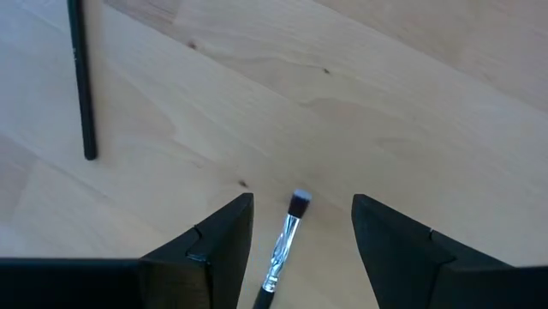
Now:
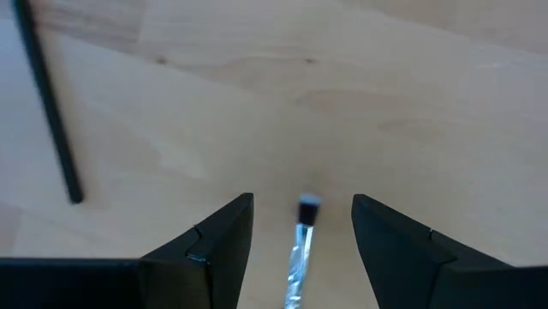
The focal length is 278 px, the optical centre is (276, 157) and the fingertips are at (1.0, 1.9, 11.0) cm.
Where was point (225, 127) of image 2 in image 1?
[237, 116]
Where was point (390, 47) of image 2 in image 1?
[400, 73]
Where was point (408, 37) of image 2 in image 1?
[417, 67]
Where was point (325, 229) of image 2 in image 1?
[311, 222]
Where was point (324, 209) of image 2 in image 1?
[314, 204]
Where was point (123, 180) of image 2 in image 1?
[137, 146]
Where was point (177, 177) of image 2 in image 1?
[186, 153]
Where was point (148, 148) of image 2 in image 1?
[164, 122]
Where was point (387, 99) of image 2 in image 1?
[386, 118]
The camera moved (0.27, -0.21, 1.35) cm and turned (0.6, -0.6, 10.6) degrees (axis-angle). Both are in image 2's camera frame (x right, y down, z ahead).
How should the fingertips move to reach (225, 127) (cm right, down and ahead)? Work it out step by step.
In image 1: (237, 116)
Lens distortion: small
Corrected for the turn = (237, 116) rotated by (-0.6, 0.6, -10.6) degrees = (233, 127)
Parallax in x = 233 - 225 = 8 px, too small to triangulate
Depth ≈ 12.9 cm
Right of the camera = (x - centre x) * depth / focal length = (225 - 276) * 12.9 / 278 = -2.4 cm
Down from the camera = (y - centre y) * depth / focal length = (127 - 157) * 12.9 / 278 = -1.4 cm
Offset = (right, down, depth) - fingertips = (-2.4, -1.4, 12.9) - (1.0, 1.9, 11.0) = (-3.4, -3.3, 1.9) cm
Would the fingertips close on that exact spot? no
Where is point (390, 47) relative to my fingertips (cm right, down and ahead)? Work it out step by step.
In image 1: (400, 73)
Lens distortion: small
Corrected for the turn = (400, 73) rotated by (-0.6, 0.6, -10.6) degrees = (386, 54)
Parallax in y = 54 - 47 = 7 px, too small to triangulate
Depth ≈ 11.7 cm
Right of the camera = (x - centre x) * depth / focal length = (390 - 276) * 11.7 / 278 = 4.8 cm
Down from the camera = (y - centre y) * depth / focal length = (47 - 157) * 11.7 / 278 = -4.6 cm
Offset = (right, down, depth) - fingertips = (4.8, -4.6, 11.7) - (1.0, 1.9, 11.0) = (3.8, -6.5, 0.7) cm
Would the fingertips close on that exact spot? no
